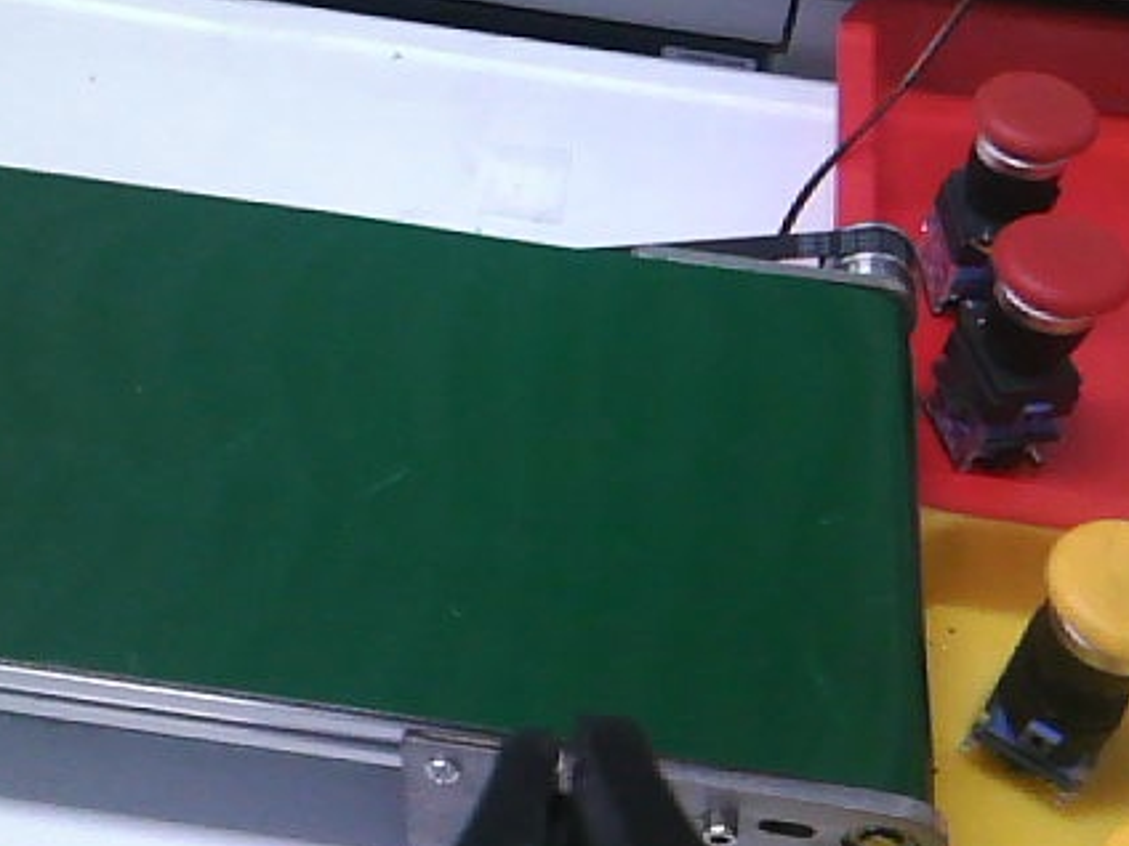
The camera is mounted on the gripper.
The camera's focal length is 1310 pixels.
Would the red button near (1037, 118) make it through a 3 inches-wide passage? Yes.
